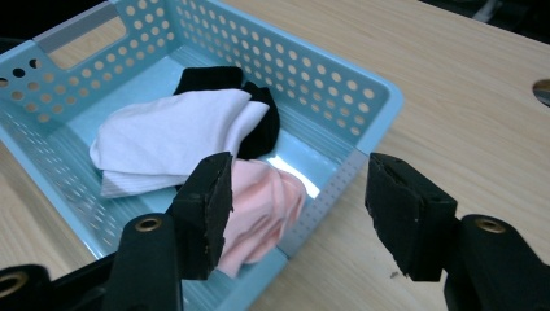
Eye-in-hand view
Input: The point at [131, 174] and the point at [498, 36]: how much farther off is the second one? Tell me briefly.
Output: The gap is 10.1 cm.
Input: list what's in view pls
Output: Basket, white, black and pink fabric items, gripper, table
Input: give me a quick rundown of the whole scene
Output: A light blue perforated plastic basket sits on a pale wood-grain table. Inside are white, black and pink fabric items that look like socks. Two black gripper fingers reach in from the bottom, one of them over the basket.
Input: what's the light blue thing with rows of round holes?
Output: A plastic basket
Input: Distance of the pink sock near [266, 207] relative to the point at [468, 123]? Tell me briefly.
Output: I get 22.8 cm.
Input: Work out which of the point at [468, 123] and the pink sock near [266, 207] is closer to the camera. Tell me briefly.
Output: The pink sock near [266, 207], by the look of it.
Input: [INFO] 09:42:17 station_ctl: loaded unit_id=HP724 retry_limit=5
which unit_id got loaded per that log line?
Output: The loaded unit_id is HP724.
